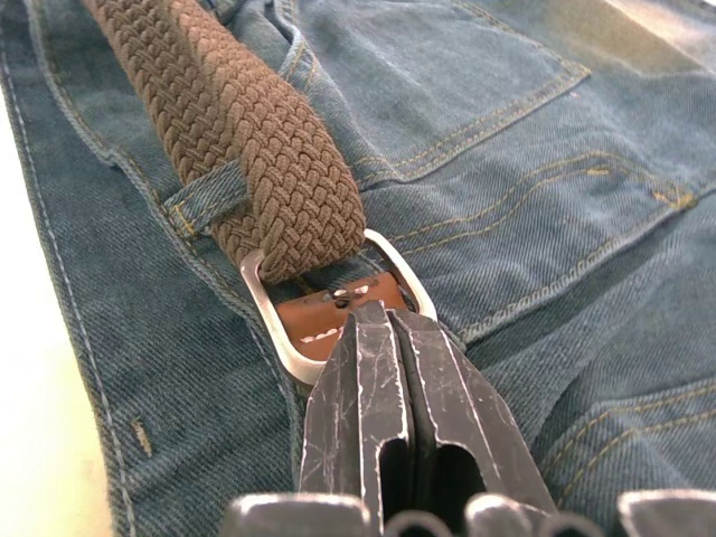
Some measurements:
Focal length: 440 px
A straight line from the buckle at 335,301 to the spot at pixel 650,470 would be 3.2 inches long.
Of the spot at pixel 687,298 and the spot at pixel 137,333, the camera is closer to the spot at pixel 137,333.
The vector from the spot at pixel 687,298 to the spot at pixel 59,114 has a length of 8.3 inches.
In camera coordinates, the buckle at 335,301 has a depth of 4.1 inches.
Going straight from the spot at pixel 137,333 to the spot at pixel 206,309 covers 0.7 inches.
